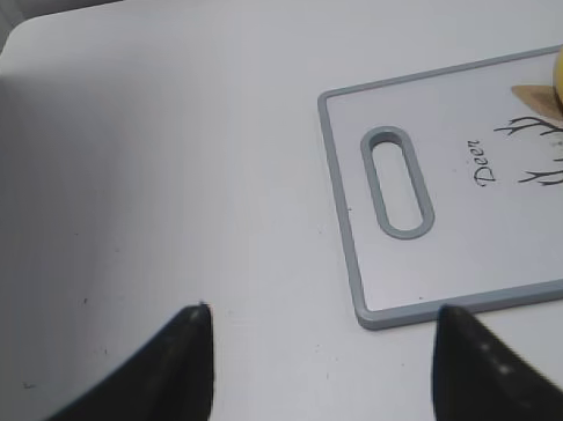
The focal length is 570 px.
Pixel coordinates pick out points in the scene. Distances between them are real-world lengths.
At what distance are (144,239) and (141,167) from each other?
2.93 inches

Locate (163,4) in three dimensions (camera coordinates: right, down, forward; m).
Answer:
(-0.126, -0.222, 0.616)

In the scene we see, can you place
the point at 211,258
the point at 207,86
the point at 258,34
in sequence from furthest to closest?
1. the point at 258,34
2. the point at 207,86
3. the point at 211,258

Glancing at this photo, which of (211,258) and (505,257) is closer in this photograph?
(505,257)

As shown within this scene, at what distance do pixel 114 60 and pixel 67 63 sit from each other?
0.165 feet

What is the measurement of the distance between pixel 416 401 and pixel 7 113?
44.9cm

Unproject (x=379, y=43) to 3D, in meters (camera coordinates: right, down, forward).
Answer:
(0.089, -0.152, 0.510)

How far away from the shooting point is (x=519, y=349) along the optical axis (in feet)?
1.058

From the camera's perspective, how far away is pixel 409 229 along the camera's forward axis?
0.377m

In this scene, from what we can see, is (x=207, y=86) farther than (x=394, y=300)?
Yes

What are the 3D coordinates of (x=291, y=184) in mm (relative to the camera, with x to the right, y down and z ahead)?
(7, -20, 429)

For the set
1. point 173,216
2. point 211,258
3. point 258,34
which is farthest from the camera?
point 258,34

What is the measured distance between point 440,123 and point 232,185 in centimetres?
16.7

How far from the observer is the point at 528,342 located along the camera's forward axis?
324 mm

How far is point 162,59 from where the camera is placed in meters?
0.555

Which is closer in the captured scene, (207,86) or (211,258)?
(211,258)

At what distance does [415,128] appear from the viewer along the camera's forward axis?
0.432m

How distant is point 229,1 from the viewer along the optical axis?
0.595 metres

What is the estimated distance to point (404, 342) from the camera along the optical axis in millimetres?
338

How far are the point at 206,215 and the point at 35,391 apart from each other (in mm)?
157

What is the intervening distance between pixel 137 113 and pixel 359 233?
0.245m

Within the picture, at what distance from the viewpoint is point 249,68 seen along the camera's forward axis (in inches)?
20.60

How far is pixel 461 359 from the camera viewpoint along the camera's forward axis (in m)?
0.098
